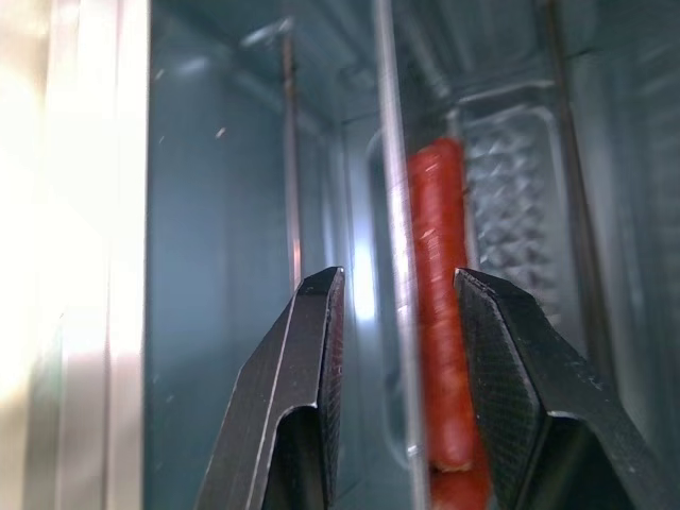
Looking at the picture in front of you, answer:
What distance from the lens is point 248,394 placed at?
6.3 cm

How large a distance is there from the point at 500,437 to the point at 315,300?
3.9cm

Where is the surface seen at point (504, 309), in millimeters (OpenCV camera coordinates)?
(29, 9, 73)

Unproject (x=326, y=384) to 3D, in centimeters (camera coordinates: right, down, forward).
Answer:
(-0.1, 2.0, 6.6)

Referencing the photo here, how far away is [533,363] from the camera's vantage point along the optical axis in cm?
6.4

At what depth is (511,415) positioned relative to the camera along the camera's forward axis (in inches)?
2.60

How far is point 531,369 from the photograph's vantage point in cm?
6.3

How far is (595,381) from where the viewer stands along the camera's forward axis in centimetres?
6.2

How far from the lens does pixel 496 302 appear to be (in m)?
0.075

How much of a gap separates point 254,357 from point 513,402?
0.136 feet

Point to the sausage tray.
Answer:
[510,202]

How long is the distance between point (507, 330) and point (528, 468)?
0.020 m

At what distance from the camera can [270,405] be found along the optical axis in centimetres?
6.0

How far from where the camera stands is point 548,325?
7.2 cm
